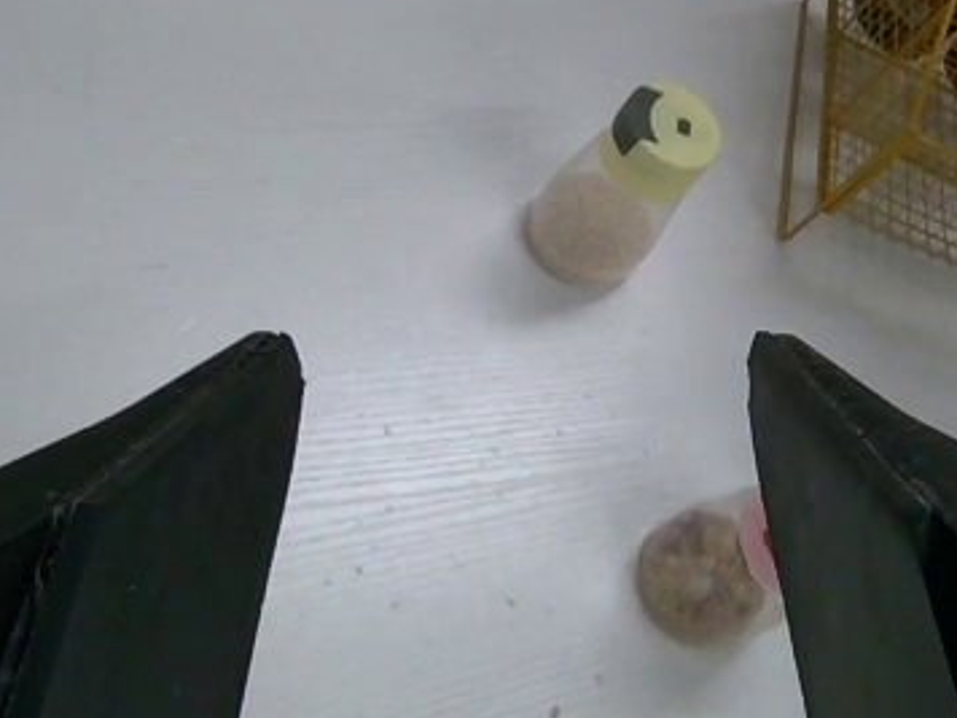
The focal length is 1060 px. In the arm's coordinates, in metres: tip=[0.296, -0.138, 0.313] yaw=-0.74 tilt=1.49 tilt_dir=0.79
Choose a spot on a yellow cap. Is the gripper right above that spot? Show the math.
Yellow cap: at (659, 141)
Spot straight below the gripper: (243, 711)
Offset right in the image ≈ 0.128 m
Offset up in the image ≈ 0.220 m
Image right, in the arm's axes = (cos(yaw), sin(yaw)) = (cos(-0.74), sin(-0.74)) = (0.738, -0.674)
Image up, in the arm's axes = (-sin(yaw), cos(yaw)) = (0.674, 0.738)
Move = offset right · image right + offset up · image up = 0.128 · (0.738, -0.674) + 0.220 · (0.674, 0.738) = (0.243, 0.076) m
Target = tip + move = (0.296, -0.138) + (0.243, 0.076) = (0.539, -0.062) m
Distance to move = √(0.243² + 0.076²) = 0.255 m
Lined up (within 0.02 m)? 0.255 ≥ 0.02, so no
